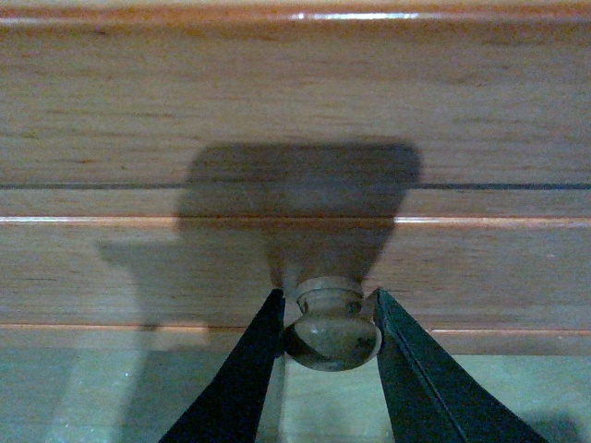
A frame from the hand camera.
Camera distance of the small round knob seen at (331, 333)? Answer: The depth is 8.3cm.
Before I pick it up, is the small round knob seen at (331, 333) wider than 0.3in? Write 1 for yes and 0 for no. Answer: 1
